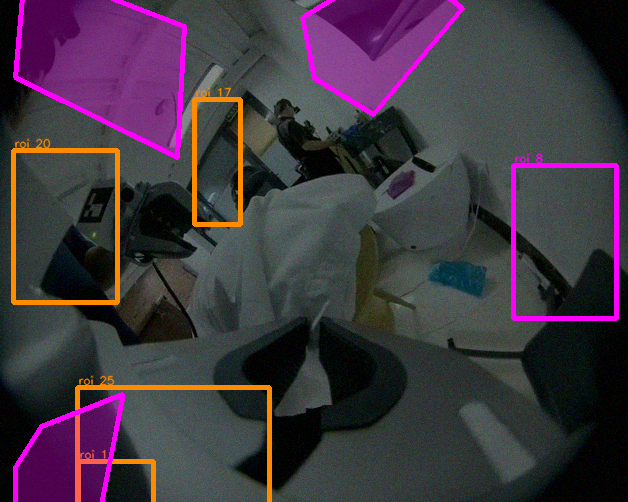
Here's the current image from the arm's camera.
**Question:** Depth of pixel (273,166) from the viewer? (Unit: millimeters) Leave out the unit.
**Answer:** 2583

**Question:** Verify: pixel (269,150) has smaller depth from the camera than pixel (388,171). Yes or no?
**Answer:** no

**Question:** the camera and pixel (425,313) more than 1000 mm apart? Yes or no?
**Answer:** no

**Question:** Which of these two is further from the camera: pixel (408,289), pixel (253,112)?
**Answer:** pixel (253,112)

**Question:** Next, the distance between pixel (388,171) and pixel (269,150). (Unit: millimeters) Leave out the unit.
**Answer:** 2213

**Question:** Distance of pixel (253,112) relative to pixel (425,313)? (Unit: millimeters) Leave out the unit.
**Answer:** 3478

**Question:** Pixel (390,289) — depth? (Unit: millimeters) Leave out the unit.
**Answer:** 910

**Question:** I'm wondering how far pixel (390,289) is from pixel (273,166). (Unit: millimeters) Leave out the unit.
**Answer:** 2766

